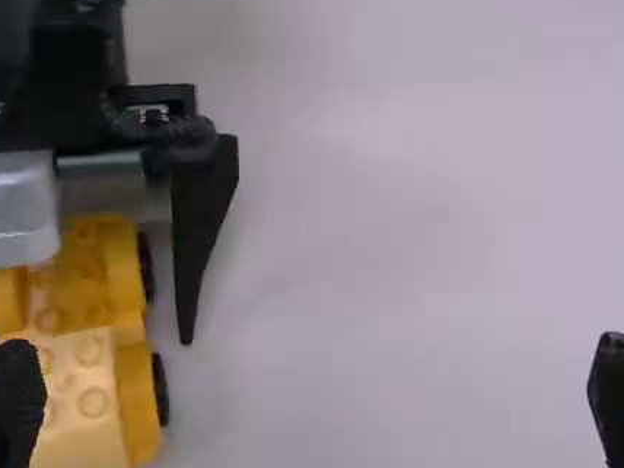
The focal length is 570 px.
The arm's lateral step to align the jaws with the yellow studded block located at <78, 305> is 3 inches left.
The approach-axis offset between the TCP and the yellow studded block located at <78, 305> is 3 inches.
